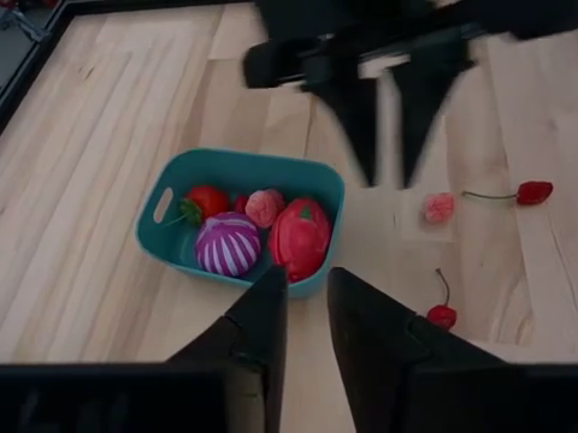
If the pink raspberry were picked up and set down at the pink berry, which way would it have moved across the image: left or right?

left

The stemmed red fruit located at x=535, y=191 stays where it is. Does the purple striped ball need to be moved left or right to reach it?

right

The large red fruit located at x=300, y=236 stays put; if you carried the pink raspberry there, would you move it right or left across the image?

left

